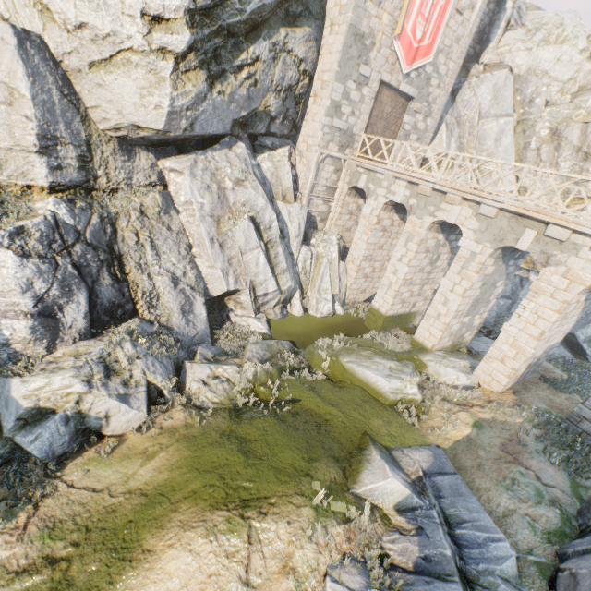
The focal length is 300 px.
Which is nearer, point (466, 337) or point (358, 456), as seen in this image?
point (358, 456)

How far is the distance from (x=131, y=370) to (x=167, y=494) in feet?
12.5

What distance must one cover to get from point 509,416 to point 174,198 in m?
15.4

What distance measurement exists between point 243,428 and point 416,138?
20.2 metres

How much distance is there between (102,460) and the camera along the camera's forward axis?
7656 mm

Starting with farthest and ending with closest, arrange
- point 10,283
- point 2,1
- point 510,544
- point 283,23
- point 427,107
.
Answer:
point 427,107, point 283,23, point 2,1, point 10,283, point 510,544

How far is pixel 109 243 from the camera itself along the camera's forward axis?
35.1 feet

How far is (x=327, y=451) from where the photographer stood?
8109 millimetres

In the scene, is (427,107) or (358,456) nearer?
(358,456)

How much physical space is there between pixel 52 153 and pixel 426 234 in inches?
585

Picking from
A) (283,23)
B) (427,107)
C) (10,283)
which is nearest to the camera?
(10,283)

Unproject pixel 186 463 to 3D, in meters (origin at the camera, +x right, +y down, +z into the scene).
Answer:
(-2.83, 4.33, 7.64)

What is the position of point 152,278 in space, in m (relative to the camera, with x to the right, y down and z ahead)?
(-5.65, -0.68, 11.70)

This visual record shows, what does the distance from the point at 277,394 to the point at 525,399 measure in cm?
947

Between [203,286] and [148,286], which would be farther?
[203,286]

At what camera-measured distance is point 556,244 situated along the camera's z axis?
998 cm

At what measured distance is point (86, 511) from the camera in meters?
6.67

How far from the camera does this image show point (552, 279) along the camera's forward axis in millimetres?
10117

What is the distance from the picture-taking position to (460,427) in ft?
31.8

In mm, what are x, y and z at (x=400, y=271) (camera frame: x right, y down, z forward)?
(5348, -1202, 15078)

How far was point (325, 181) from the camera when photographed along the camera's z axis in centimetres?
1745

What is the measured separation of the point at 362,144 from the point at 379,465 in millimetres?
16882

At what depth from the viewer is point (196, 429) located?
28.2 ft
